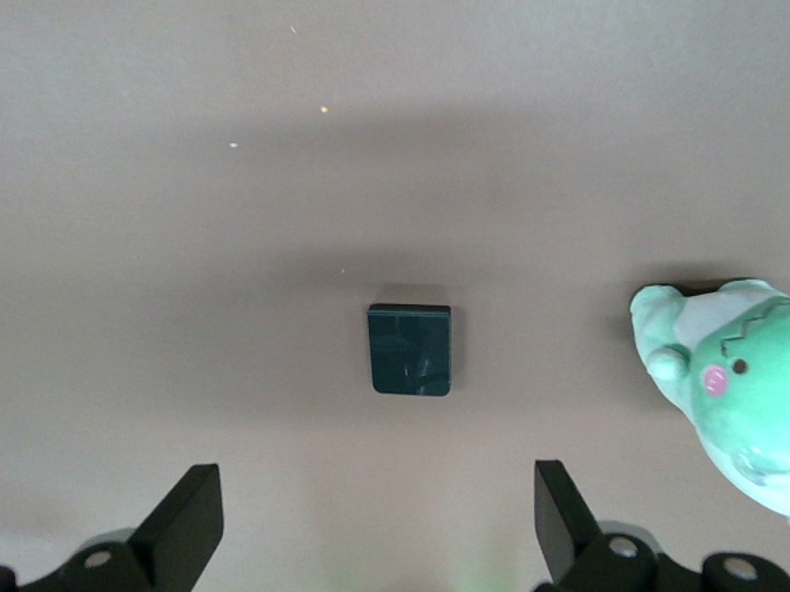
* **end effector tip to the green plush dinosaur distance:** 0.224 m.
